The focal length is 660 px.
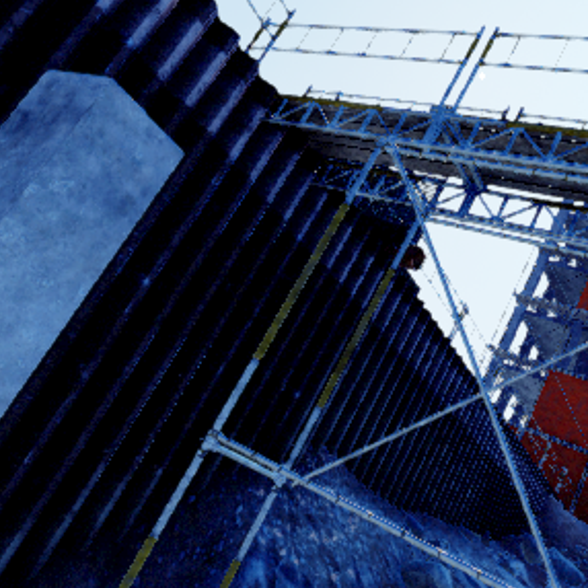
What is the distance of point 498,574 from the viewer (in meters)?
17.9

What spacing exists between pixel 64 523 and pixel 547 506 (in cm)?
2234

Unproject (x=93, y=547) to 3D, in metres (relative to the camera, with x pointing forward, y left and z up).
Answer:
(9.11, 2.51, -3.28)

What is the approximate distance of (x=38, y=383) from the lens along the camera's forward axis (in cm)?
789

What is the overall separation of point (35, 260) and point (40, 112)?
814mm

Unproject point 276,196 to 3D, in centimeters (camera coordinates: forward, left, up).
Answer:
(1012, 20, 150)

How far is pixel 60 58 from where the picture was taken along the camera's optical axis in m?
7.08

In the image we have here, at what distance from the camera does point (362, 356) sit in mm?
12946

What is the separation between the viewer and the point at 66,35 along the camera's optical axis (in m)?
7.07

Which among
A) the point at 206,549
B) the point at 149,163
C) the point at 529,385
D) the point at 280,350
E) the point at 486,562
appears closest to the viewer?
the point at 149,163

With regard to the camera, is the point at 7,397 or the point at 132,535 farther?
the point at 132,535

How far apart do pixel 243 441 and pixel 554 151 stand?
6758 millimetres

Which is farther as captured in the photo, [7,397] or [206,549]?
[206,549]

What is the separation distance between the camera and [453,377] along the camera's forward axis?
53.4ft

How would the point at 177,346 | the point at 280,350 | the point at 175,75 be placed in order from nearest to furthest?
the point at 175,75, the point at 177,346, the point at 280,350

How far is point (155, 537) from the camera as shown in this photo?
668cm

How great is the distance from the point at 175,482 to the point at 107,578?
4.91ft

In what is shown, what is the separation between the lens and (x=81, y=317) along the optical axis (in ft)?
26.5

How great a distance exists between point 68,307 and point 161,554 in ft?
22.7

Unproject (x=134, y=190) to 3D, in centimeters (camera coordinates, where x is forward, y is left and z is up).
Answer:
(375, 84, 58)

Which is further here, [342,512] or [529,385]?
[529,385]

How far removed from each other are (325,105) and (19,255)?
20.9 feet

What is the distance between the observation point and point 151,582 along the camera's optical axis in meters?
9.24
